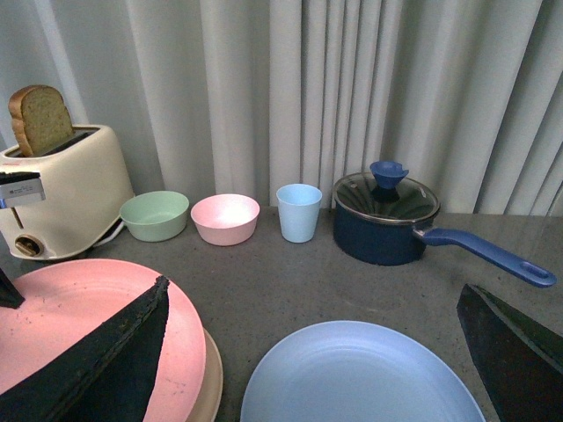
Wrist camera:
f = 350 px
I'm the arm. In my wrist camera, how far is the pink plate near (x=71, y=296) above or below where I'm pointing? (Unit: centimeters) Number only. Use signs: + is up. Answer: -20.4
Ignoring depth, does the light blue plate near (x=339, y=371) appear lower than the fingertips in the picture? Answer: yes
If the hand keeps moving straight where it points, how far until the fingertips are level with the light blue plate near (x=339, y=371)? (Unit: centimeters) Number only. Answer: 16.8
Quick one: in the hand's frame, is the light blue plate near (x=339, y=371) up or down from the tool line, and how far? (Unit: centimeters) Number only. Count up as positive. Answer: -26.8
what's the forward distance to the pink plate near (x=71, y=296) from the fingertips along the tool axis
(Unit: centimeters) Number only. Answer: 21.4
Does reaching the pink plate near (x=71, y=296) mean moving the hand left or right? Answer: left
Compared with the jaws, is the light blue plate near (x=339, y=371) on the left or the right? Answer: right
